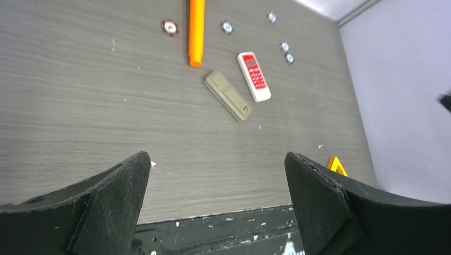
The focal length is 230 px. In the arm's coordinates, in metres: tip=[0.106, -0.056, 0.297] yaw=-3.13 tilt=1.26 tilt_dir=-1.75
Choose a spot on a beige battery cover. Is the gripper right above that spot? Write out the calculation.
Beige battery cover: pixel (224, 91)
Going straight down, the gripper lands at: (133, 187)
Gap right in the picture ≈ 0.172 m
Gap up in the picture ≈ 0.223 m
Picture right, in the arm's axes = (cos(yaw), sin(yaw)) = (cos(-3.13), sin(-3.13)) = (-1.000, -0.012)
Picture up, in the arm's axes = (-sin(yaw), cos(yaw)) = (0.012, -1.000)
Move = gap right × picture right + gap up × picture up = 0.172 × (-1.000, -0.012) + 0.223 × (0.012, -1.000) = (-0.169, -0.225) m
New position = tip + move = (0.106, -0.056) + (-0.169, -0.225) = (-0.063, -0.281) m
Distance to move = √((-0.169)² + (-0.225)²) = 0.281 m
Lined up (within 0.02 m)? 0.281 ≥ 0.02, so no
